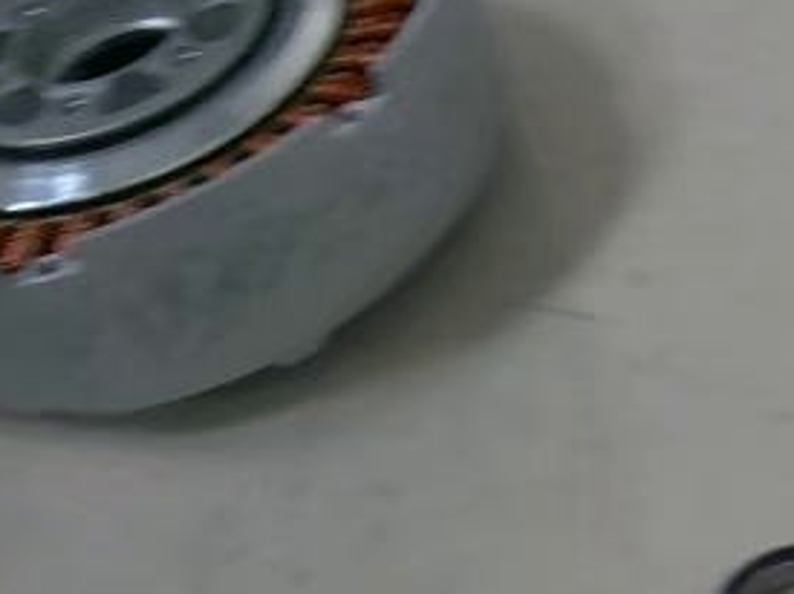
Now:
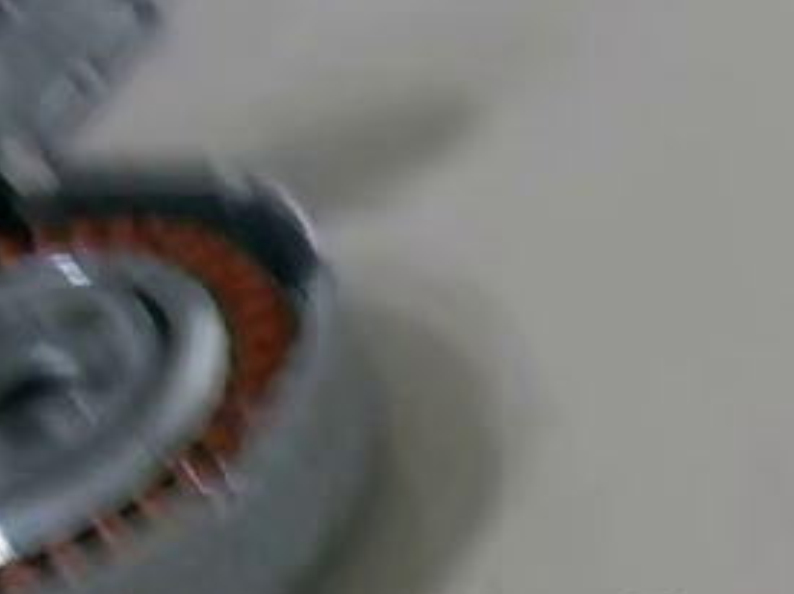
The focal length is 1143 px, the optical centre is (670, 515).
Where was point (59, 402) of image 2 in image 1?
[162, 52]
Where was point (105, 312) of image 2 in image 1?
out of view
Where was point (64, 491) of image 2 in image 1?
[168, 135]
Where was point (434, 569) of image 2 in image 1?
[566, 261]
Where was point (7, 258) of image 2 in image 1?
out of view
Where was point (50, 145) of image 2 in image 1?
out of view
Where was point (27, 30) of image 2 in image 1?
out of view
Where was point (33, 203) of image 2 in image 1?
out of view
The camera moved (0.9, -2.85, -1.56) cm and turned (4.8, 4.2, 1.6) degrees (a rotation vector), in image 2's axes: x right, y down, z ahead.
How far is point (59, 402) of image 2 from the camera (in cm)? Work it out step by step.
Same point in image 1: (162, 52)
Lens distortion: small
Corrected for the turn = (162, 52) rotated by (-4.8, -4.2, -1.6) degrees = (63, 161)
Parallax in y = 161 - 402 = -241 px
Pixels from centre = 161 - 515 = -354 px
Depth = (focal length × move down - pixels from centre × move ahead) / parallax = (1143 × (-2.85) - (-354) × (-1.56)) / (-241) = (-3257.55 - 552.24) / (-241) = -3809.79 / (-241) = 15.8 cm
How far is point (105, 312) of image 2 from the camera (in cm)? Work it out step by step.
Same point in image 1: out of view, so can't triangulate
Depth ≈ 16.5 cm
